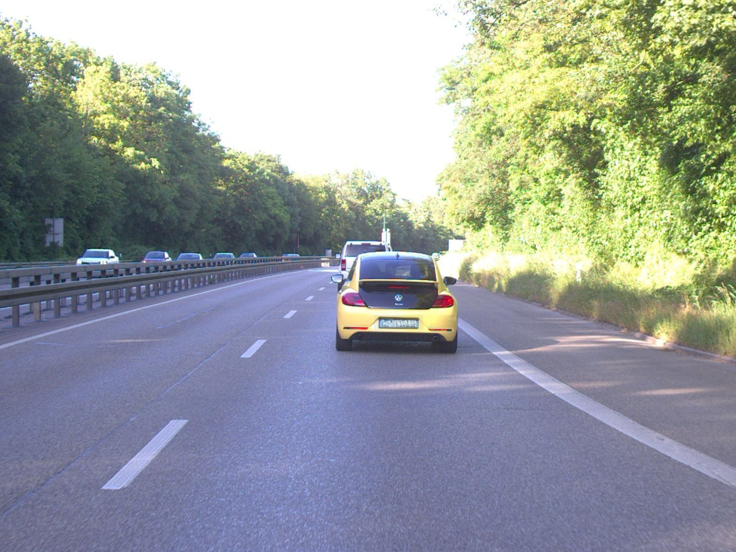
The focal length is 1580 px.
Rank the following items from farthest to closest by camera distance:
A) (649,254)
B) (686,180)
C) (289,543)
(649,254), (686,180), (289,543)

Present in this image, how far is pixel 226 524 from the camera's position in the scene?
8.74 m

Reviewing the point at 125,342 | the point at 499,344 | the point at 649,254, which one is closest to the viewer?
the point at 125,342

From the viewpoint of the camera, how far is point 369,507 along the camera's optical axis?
9371 millimetres

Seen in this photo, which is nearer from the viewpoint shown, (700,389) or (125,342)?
(700,389)

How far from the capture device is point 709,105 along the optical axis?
1344 inches

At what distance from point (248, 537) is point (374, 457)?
10.6 feet

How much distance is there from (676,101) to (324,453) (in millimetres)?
26601

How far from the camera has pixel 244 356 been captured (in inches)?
838

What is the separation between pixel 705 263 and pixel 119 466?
29552 millimetres

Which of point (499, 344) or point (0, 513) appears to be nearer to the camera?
point (0, 513)

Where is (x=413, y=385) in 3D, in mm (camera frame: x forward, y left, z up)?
(17419, -494, -1198)

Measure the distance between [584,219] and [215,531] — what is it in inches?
2214

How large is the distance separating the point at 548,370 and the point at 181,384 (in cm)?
512

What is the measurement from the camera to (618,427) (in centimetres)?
1373

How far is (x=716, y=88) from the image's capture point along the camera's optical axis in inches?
1319

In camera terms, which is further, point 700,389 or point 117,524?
point 700,389

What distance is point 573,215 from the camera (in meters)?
64.9

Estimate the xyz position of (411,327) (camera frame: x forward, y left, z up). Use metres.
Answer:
(21.75, -0.59, -0.70)

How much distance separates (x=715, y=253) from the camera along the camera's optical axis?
126 feet

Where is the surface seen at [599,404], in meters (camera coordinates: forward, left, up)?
(15.70, -2.30, -1.27)

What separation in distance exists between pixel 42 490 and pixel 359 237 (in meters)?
41.6

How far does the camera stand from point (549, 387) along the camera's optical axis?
17.5m
